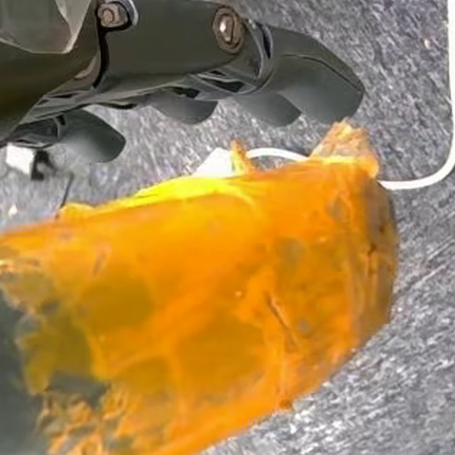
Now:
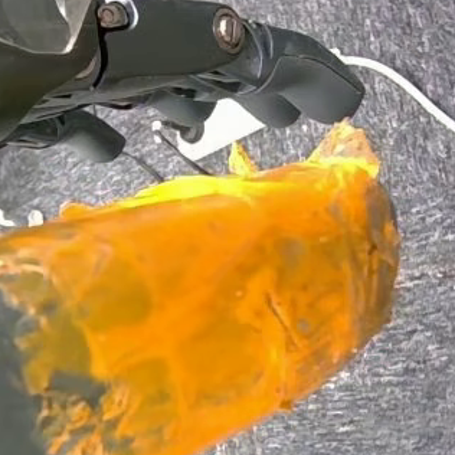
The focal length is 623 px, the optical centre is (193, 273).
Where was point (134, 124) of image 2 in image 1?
hidden
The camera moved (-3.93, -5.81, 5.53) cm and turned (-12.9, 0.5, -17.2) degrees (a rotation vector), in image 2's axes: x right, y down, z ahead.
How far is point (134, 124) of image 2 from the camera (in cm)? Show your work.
Match in image 1: hidden, so can't triangulate
Estimated depth ≈ 89.4 cm
